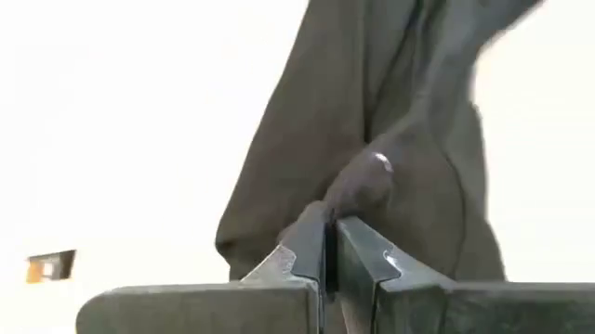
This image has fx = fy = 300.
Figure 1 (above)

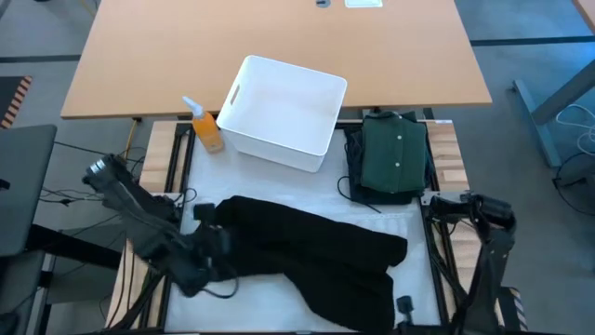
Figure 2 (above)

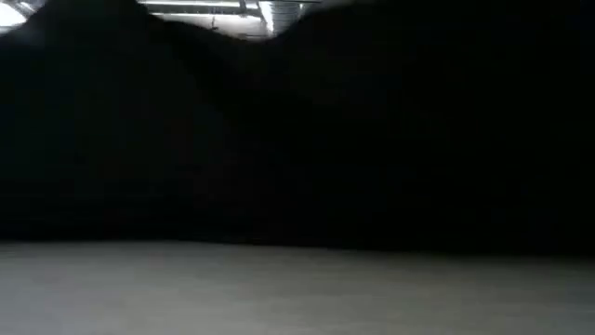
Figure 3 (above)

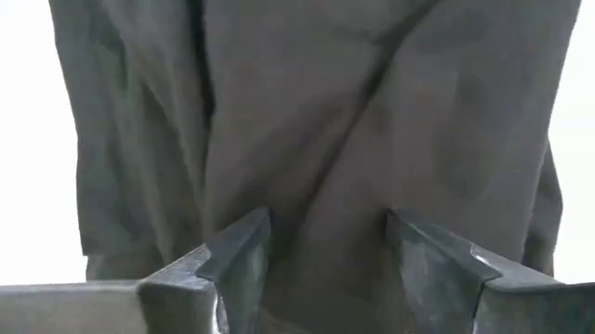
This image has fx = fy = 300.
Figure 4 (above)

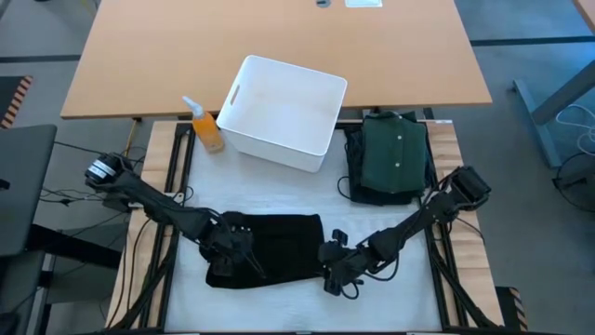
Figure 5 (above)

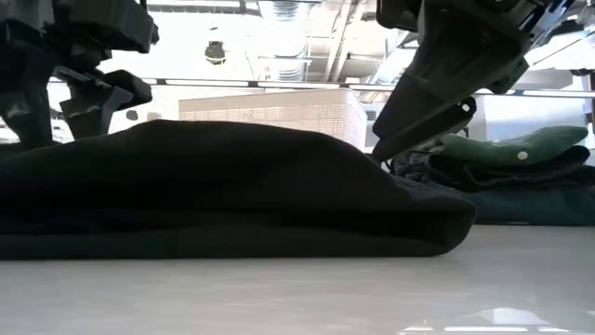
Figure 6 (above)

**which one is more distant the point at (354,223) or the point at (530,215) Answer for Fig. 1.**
point at (530,215)

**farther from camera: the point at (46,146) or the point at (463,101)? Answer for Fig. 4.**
point at (46,146)

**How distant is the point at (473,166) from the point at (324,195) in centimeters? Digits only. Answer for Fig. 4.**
5.8

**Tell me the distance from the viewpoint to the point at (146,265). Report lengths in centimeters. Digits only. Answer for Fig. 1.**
41.8

